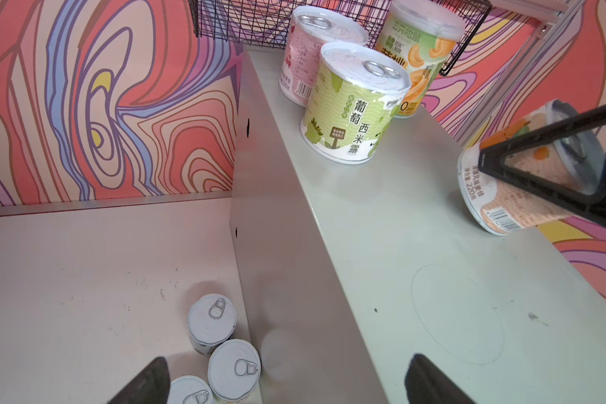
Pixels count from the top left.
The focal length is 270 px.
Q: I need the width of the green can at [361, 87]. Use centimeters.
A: about 6.4 centimeters
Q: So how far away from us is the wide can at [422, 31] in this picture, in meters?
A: about 0.245 meters
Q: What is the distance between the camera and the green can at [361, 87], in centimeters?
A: about 18.7 centimeters
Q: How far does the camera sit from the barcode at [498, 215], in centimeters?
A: about 20.0 centimeters
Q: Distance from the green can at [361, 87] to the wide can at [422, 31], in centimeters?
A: about 12.0 centimeters
